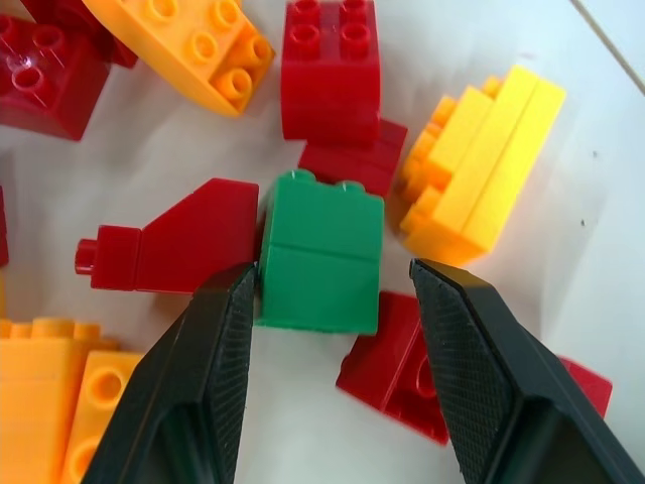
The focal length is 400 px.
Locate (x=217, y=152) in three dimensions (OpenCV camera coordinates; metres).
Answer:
(-0.033, -0.029, 0.129)

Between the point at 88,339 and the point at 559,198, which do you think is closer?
the point at 88,339

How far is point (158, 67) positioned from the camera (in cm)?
12.0

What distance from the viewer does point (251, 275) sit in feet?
0.32

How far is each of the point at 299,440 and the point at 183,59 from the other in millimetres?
111

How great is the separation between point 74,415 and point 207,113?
3.70 inches

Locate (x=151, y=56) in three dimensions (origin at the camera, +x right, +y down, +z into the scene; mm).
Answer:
(-49, -54, 116)

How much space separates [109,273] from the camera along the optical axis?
9.5 centimetres

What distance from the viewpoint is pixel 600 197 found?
13.5 centimetres

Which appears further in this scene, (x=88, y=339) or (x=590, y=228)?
(x=590, y=228)

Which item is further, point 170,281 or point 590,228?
point 590,228

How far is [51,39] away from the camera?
11.4 centimetres

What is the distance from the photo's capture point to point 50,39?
114 mm

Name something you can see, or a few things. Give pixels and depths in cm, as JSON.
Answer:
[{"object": "red studded brick", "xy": [331, 67], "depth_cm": 11.0}, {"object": "green block", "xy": [319, 264], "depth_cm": 10.2}, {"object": "yellow brick", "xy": [479, 167], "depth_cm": 10.6}, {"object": "red sloped brick", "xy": [171, 248], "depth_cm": 10.0}]

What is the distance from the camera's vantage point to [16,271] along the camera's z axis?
0.374ft

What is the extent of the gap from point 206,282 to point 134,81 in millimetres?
84

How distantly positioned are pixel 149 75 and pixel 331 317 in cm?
10.2

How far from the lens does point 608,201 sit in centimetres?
13.5
